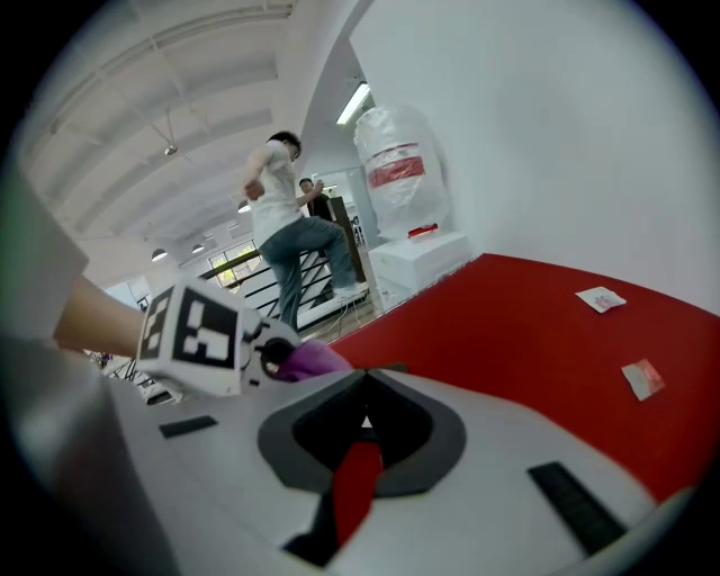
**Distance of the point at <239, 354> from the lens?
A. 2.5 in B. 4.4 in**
B.

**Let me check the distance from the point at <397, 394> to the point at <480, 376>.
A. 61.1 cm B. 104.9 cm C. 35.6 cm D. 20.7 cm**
D.

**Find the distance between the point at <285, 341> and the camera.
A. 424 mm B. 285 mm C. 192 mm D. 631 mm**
C.

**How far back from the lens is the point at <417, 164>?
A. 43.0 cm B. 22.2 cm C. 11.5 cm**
A.

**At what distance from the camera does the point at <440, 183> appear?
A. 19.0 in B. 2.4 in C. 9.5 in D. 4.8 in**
A.

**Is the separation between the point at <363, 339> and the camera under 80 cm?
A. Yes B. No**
A.

